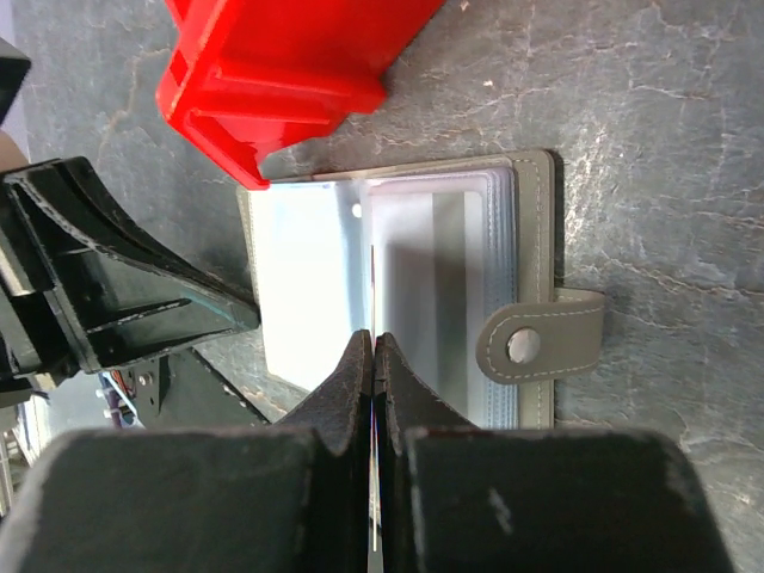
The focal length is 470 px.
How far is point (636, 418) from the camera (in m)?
0.136
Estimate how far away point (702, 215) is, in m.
0.116
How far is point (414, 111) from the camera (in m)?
0.167
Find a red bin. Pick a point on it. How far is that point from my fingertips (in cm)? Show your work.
Where the fingertips would meet: at (373, 343), depth ≈ 14.9 cm
Red bin: at (287, 59), depth ≈ 13.4 cm
Ahead = object depth - fingertip depth = 13.4 - 14.9 = -1.5 cm
Right of the fingertips ≈ -2.5 cm
Down from the fingertips ≈ -8.4 cm
Total distance = √(ahead² + right² + down²) = √((-1.5)² + (-2.5)² + (-8.4)²) = 8.9 cm
